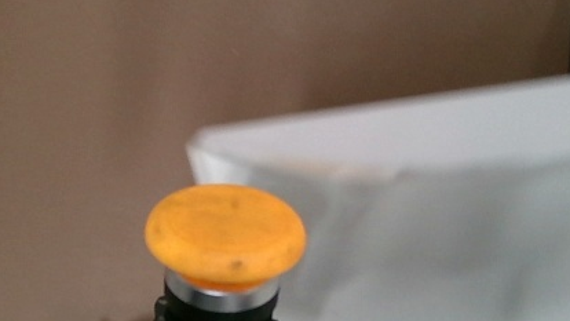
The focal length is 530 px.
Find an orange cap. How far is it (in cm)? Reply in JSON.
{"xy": [227, 236], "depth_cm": 12.3}
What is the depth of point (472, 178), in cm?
17.5
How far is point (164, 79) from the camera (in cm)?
40.5
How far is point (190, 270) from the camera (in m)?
0.119
